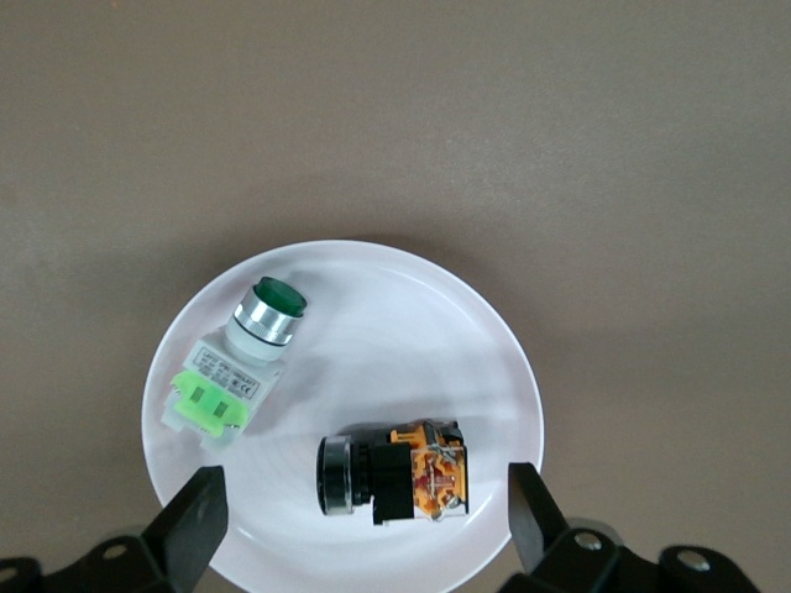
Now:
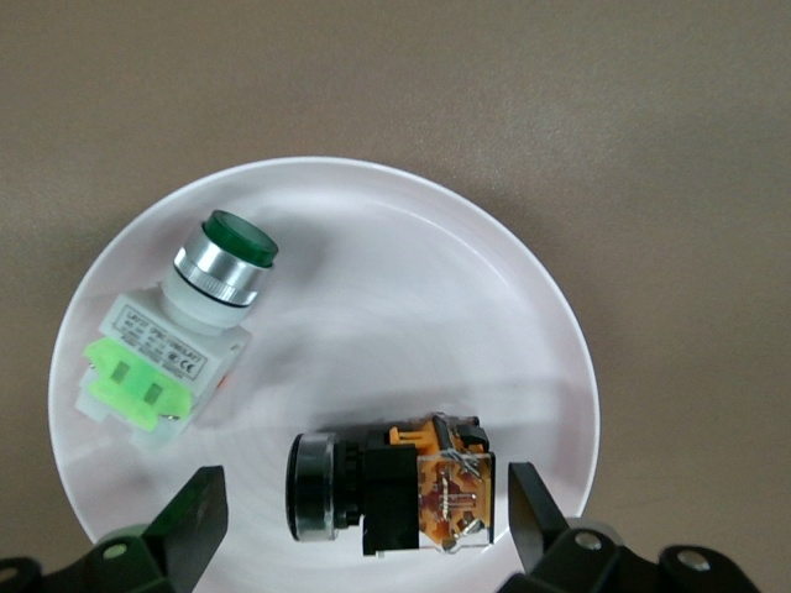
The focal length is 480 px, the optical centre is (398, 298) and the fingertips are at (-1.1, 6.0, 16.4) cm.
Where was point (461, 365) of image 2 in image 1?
[442, 382]
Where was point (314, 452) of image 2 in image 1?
[336, 450]
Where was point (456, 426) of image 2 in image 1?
[440, 428]
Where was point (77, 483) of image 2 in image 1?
[159, 477]
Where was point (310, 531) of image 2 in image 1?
[335, 508]
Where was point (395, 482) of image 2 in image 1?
[395, 470]
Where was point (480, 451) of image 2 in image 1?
[456, 445]
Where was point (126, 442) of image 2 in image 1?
[197, 446]
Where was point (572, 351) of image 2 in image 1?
[522, 372]
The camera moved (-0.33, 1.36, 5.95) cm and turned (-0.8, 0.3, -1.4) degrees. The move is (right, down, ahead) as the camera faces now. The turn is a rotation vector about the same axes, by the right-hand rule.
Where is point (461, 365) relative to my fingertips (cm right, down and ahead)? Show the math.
Match in image 1: (442, 382)
Lens distortion: small
With the camera's turn undone = (442, 382) rotated by (0.8, -0.3, 1.4) degrees = (437, 376)
Disparity in x = 437 - 461 = -24 px
Pixels from centre = 437 - 398 = 39 px
Depth = (focal length * move right - pixels from centre * move ahead) / disparity = (480 * (-0.33) - 39 * 5.95) / (-24) = (-158.4 - 232.05) / (-24) = -390.45 / (-24) = 16.3 cm
Right of the camera = (x - centre x) * depth / focal length = (461 - 398) * 16.3 / 480 = 2.1 cm
Down from the camera = (y - centre y) * depth / focal length = (365 - 298) * 16.3 / 480 = 2.3 cm
Offset = (right, down, depth) - fingertips = (2.1, 2.3, 16.3) - (-1.1, 6.0, 16.4) = (3.2, -3.7, -0.1) cm
Is that point where the fingertips would close? no
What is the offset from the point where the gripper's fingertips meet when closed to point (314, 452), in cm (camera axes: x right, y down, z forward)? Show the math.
Match in image 1: (336, 450)
Lens distortion: small
With the camera's turn undone = (336, 450) rotated by (0.8, -0.3, 1.4) degrees = (330, 441)
Disparity in x = 330 - 314 = 16 px
Pixels from centre = 330 - 398 = -68 px
Depth = (focal length * move right - pixels from centre * move ahead) / disparity = (480 * (-0.33) - (-68) * 5.95) / 16 = (-158.4 - (-404.6)) / 16 = 246.2 / 16 = 15.4 cm
Right of the camera = (x - centre x) * depth / focal length = (314 - 398) * 15.4 / 480 = -2.7 cm
Down from the camera = (y - centre y) * depth / focal length = (452 - 298) * 15.4 / 480 = 4.9 cm
Offset = (right, down, depth) - fingertips = (-2.7, 4.9, 15.4) - (-1.1, 6.0, 16.4) = (-1.6, -1.1, -1.0) cm
Is that point where the fingertips would close? maybe
